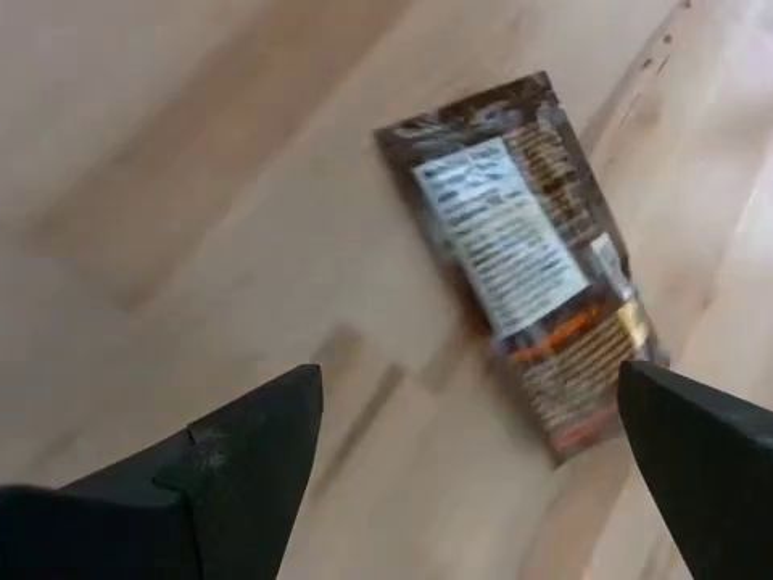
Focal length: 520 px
Physically, the brown packet @ (485, 155) is about 12.9 cm in length.
From the viewpoint of this photo, the brown packet @ (485, 155) is 18.5 cm away.
